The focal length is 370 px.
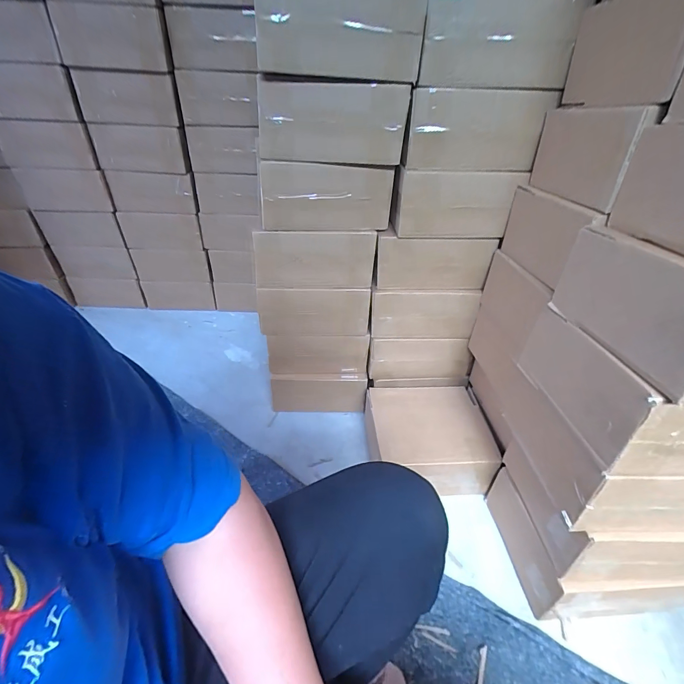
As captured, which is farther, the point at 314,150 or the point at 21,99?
the point at 21,99

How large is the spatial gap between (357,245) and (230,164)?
56.2 centimetres

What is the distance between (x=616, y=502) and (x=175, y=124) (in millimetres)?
1290

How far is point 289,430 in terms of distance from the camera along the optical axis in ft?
3.224

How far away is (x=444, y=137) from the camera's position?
646 millimetres

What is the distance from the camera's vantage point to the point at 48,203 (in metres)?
1.199

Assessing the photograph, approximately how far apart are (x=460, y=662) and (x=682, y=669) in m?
0.372

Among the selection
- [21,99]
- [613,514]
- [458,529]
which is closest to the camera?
[613,514]

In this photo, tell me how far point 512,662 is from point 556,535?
0.705 ft

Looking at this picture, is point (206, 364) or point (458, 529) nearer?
point (458, 529)

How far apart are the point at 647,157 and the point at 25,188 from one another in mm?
1585

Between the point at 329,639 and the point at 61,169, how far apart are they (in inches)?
56.63

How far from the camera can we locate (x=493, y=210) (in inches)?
27.60

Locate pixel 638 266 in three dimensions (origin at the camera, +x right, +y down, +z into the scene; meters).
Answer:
(0.336, -0.086, 0.420)

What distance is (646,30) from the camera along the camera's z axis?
20.42 inches

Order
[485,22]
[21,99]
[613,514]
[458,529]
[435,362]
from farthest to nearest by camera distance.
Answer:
[21,99]
[435,362]
[458,529]
[485,22]
[613,514]

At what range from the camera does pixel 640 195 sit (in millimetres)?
462

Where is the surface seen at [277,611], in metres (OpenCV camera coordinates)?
(-0.051, 0.210, 0.289)

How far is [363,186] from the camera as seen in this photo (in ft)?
2.258

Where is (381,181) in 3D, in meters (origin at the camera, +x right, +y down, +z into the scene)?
(0.073, -0.296, 0.684)

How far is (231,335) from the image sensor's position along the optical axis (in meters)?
1.281

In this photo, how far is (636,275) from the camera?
16.71 inches
